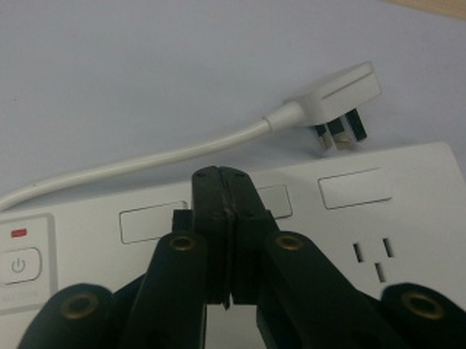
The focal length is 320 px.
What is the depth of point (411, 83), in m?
0.174
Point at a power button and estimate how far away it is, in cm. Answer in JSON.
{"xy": [18, 262], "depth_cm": 13.1}
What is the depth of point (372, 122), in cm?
16.9
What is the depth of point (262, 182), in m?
0.137
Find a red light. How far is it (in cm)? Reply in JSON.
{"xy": [18, 233], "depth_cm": 13.5}
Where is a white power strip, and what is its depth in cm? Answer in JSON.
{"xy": [380, 205], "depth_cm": 13.3}
